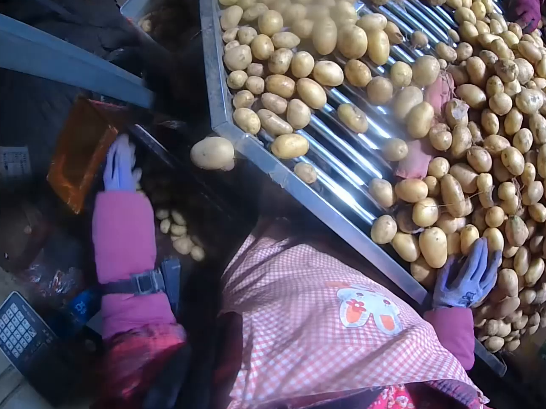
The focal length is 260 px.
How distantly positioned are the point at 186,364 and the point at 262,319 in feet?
0.26

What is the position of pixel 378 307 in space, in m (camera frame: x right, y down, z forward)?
(0.106, 0.105, 0.231)

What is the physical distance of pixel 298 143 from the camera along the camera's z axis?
387 mm

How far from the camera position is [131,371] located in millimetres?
169

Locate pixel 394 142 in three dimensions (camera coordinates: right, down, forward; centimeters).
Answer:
(19.0, -9.6, 36.9)

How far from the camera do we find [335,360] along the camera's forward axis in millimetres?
153

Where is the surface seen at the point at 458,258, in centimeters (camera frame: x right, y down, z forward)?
(33.2, 9.9, 37.1)

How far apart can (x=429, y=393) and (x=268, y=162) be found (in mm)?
330

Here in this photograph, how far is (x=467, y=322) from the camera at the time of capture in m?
0.30

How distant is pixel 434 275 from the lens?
38.0 centimetres

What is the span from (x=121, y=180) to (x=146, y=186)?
479 millimetres

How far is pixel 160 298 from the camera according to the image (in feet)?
1.08

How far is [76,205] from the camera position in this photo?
66.8 centimetres

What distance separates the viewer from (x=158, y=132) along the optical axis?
70.9 cm

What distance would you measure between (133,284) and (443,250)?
47.5 cm

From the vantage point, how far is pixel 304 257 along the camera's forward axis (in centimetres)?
40.4
